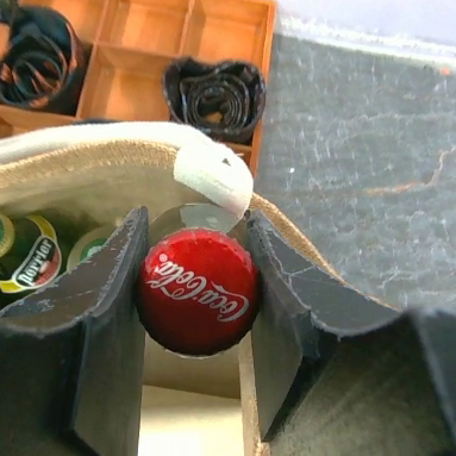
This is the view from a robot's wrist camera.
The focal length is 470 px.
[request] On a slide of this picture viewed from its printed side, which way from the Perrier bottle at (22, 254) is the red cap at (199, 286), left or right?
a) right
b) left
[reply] a
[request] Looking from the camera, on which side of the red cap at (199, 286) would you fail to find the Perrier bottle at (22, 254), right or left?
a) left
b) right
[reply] b
